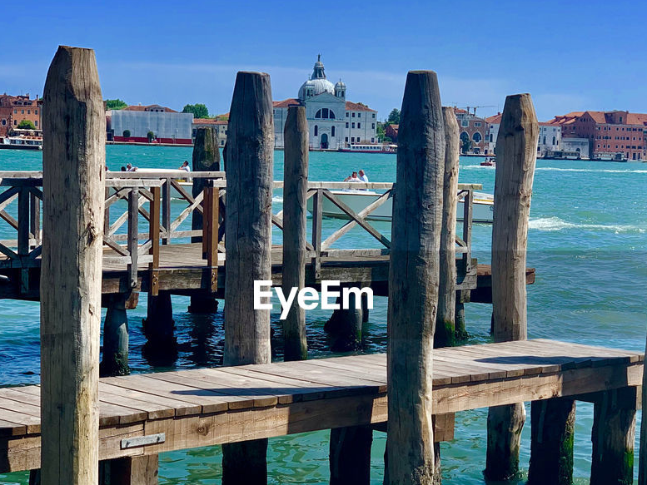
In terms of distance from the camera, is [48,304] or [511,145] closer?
[48,304]

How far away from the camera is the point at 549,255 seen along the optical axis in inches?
1324

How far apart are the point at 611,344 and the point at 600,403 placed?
37.1 feet

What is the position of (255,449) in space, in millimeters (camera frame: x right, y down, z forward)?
(-470, 1425, 7643)

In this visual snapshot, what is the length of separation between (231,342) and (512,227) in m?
2.60

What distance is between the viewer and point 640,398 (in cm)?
859

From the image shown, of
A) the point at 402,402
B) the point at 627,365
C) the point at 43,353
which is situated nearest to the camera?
the point at 43,353

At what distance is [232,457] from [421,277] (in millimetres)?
1871

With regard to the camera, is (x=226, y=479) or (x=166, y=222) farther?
(x=166, y=222)

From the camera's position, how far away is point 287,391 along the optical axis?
7022 mm

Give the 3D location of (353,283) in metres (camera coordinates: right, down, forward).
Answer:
(0.37, 0.50, 13.66)

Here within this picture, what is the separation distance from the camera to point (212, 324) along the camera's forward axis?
16450 millimetres

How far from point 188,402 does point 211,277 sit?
5.74 meters

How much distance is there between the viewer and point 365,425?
7574mm

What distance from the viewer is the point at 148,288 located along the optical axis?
469 inches

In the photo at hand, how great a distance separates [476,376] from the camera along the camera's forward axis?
300 inches

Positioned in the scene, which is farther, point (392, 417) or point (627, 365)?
point (627, 365)

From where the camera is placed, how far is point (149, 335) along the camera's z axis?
47.4 feet

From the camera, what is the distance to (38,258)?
11.1 metres

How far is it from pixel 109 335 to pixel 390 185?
4150mm

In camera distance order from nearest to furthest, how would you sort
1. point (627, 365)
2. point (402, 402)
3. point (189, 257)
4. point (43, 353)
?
point (43, 353) < point (402, 402) < point (627, 365) < point (189, 257)

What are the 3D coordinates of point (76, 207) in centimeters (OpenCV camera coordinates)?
(-120, -17, 549)

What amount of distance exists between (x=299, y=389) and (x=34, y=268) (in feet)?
16.0
